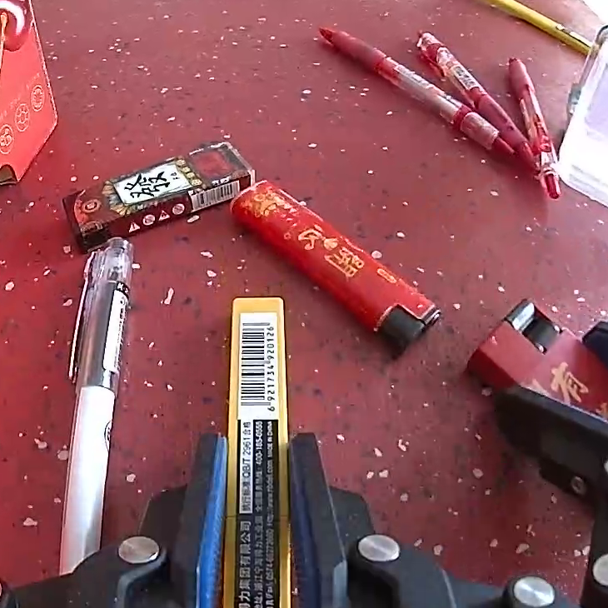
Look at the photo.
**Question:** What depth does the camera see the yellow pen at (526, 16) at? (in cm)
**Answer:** 31.2 cm.

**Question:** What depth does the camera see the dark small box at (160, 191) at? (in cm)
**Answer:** 17.1 cm.

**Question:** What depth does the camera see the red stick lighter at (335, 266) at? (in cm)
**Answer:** 15.3 cm.

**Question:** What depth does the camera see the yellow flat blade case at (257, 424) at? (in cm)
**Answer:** 12.5 cm.

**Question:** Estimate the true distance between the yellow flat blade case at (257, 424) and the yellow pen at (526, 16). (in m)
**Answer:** 0.396 m.

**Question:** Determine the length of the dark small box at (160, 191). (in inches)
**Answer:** 2.6 in.

